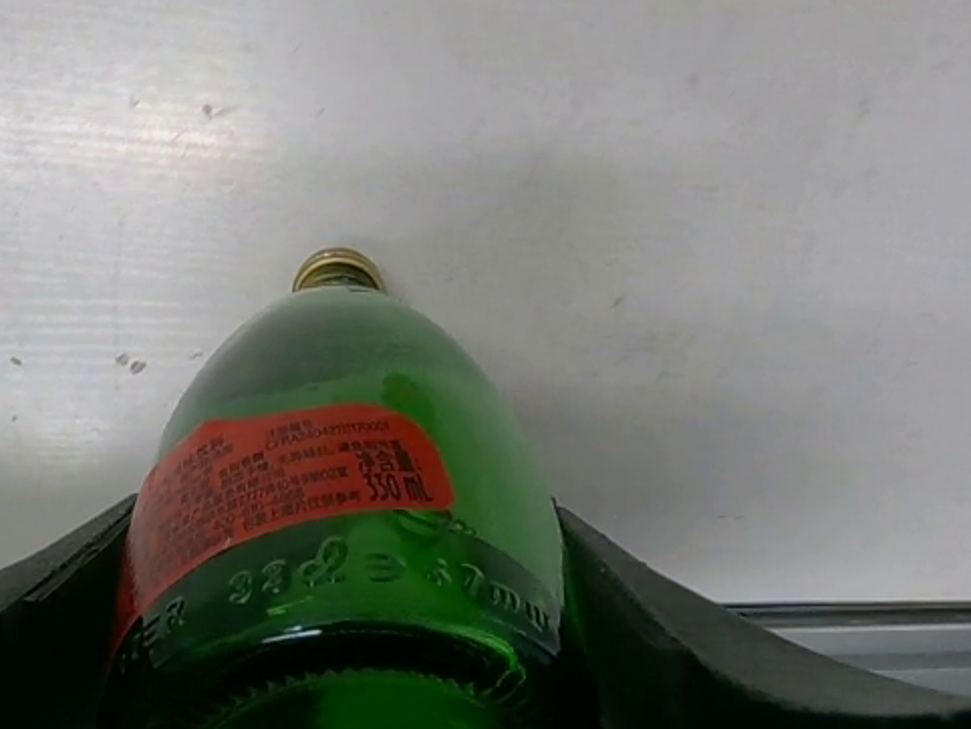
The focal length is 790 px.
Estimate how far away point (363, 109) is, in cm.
25.2
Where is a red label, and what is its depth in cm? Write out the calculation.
Location: (242, 480)
Edges: (127, 544), (420, 428)
Apparent size = sqrt((420 - 127)**2 + (544 - 428)**2) = 315 px
True size ~ 4.3 cm
Depth = focal length * true size / apparent size = 790 * 4.3 / 315 = 10.8 cm
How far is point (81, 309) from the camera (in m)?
0.25
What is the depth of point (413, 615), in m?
0.08
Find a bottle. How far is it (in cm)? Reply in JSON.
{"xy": [351, 713], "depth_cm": 8.2}
